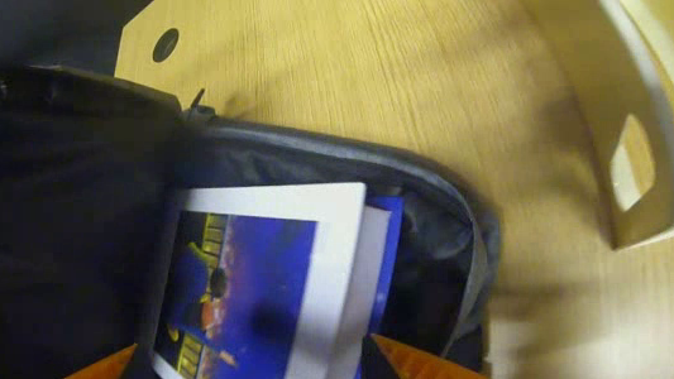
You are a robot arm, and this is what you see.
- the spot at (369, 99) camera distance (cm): 30
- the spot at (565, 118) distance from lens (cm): 22
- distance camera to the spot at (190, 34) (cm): 45
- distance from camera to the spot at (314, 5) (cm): 35
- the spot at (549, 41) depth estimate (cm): 23
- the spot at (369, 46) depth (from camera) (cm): 31
